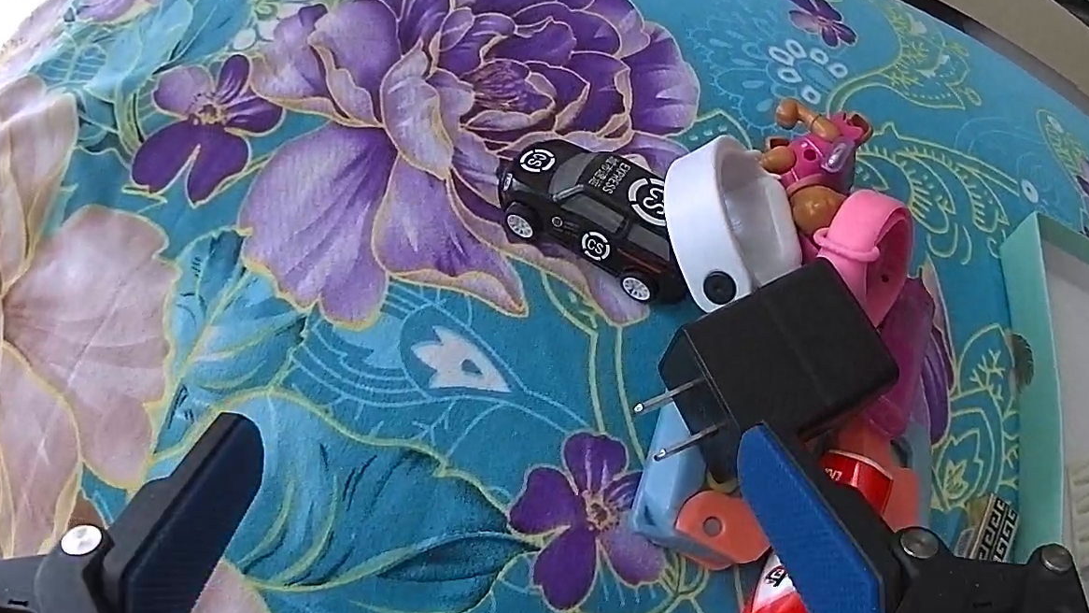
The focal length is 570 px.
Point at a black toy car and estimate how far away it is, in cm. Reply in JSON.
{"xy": [597, 205], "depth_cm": 17.1}
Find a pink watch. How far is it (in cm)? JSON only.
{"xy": [867, 238], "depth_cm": 13.8}
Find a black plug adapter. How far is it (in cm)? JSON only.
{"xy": [794, 357], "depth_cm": 12.4}
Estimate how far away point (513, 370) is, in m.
0.166
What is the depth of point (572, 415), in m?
0.159
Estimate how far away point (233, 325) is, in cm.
16.9
